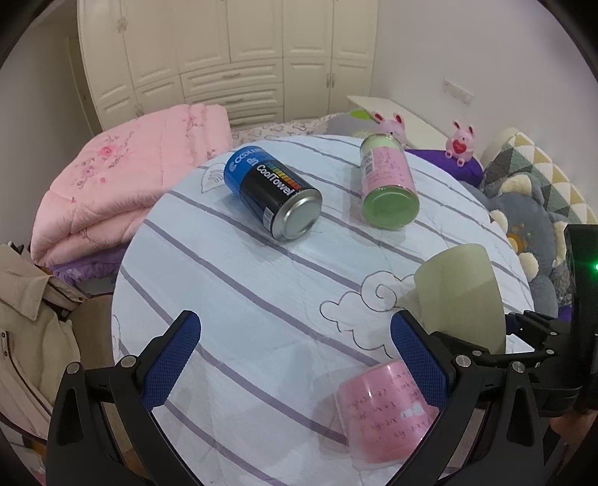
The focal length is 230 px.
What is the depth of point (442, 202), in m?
0.29
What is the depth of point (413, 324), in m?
0.09
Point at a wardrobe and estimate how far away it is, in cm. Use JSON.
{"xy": [279, 61], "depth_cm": 135.0}
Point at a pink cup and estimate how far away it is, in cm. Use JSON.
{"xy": [387, 417], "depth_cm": 9.8}
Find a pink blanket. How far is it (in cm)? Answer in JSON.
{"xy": [146, 142], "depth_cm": 78.3}
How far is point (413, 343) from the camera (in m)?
0.08
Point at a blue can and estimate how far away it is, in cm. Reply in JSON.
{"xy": [287, 205], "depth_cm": 20.5}
